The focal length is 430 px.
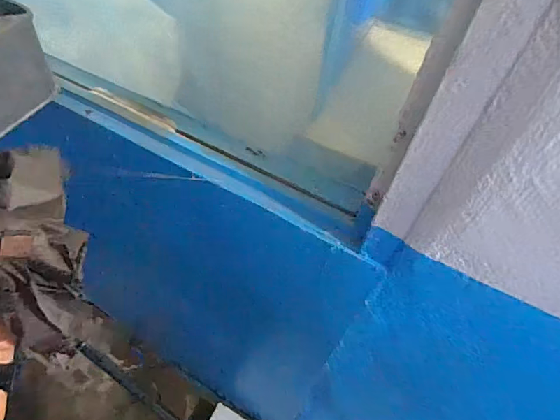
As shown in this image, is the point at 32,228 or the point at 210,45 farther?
the point at 210,45

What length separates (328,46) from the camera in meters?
2.016

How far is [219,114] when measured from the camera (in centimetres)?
159.2

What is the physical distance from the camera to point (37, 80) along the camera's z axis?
517mm

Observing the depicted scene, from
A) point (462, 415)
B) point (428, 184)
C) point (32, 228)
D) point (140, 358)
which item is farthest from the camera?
point (140, 358)

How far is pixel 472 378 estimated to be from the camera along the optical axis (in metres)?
0.677

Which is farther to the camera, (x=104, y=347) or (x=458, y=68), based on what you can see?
(x=104, y=347)

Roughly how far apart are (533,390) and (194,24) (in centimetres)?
139.0

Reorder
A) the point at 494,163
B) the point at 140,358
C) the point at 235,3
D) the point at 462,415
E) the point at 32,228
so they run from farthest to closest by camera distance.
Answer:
the point at 140,358
the point at 235,3
the point at 462,415
the point at 494,163
the point at 32,228

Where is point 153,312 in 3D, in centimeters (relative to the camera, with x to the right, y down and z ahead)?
(-48.0, 37.7, 154.8)

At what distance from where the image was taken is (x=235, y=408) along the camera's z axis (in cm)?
143.1

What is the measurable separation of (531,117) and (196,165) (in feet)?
1.374

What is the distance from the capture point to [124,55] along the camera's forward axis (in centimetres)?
118.9

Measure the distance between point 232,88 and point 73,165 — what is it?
2.114ft

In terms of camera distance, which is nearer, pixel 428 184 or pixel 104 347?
pixel 428 184

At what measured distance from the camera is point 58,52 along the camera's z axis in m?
1.112

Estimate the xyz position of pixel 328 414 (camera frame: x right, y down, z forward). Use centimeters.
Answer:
(10.2, 47.6, 106.0)

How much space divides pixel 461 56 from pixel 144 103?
50.3 cm

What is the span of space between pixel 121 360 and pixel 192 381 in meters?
0.294

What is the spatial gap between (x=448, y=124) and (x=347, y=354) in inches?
20.11

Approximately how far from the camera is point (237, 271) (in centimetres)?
140.1

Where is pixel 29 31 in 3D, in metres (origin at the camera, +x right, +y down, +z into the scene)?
(-0.312, -0.222, 0.476)

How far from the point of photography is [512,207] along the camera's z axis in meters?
0.404
